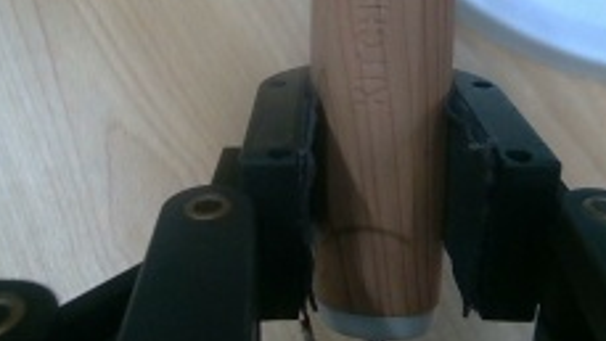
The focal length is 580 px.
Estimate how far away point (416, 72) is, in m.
0.092
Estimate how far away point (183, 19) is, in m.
0.176
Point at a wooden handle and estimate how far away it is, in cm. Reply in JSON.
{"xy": [382, 46], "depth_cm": 9.1}
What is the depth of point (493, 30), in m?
0.178
